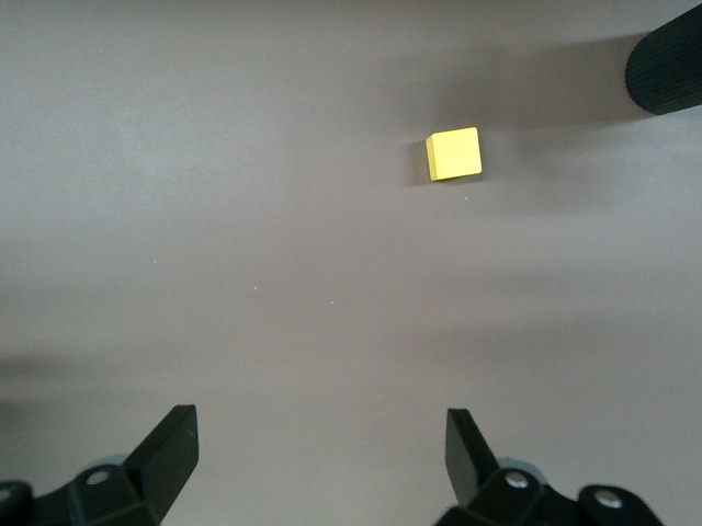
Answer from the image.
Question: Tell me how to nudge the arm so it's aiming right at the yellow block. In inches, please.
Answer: right 4.8, then up 5.8

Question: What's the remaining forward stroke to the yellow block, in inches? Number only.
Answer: 12.5

